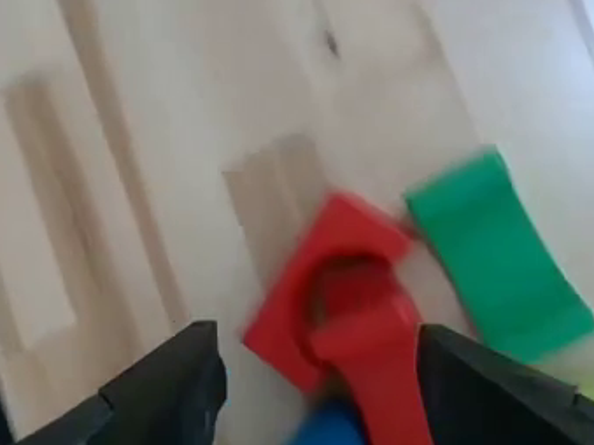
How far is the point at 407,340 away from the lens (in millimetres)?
161

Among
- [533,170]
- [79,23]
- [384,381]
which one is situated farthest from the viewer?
[79,23]

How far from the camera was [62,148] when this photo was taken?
0.783 ft

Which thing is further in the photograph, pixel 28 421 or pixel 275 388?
pixel 28 421

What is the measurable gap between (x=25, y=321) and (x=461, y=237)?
7.54 inches

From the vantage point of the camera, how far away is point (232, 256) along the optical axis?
217mm

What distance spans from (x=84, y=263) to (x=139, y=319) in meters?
0.035

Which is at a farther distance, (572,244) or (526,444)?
(572,244)

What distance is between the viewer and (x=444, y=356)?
0.303 feet

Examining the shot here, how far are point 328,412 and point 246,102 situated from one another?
115mm

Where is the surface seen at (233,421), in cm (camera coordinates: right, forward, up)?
(-2.5, 21.9, -7.9)

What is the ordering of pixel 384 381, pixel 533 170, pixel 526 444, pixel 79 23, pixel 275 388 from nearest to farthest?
pixel 526 444 → pixel 384 381 → pixel 533 170 → pixel 275 388 → pixel 79 23

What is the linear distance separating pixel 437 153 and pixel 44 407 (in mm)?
199

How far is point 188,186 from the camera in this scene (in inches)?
8.74

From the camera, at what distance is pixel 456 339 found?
0.096 m

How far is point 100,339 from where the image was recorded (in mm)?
236

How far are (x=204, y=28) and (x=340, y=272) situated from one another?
0.360ft

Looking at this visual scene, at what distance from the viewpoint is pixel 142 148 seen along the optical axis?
0.228m

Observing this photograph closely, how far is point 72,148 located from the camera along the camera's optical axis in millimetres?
237

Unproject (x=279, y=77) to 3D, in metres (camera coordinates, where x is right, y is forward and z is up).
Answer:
(-0.007, 0.211, 0.053)

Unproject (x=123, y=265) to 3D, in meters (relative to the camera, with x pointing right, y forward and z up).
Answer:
(-0.072, 0.231, -0.018)

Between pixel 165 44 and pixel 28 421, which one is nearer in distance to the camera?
pixel 165 44

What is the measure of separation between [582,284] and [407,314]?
63 mm
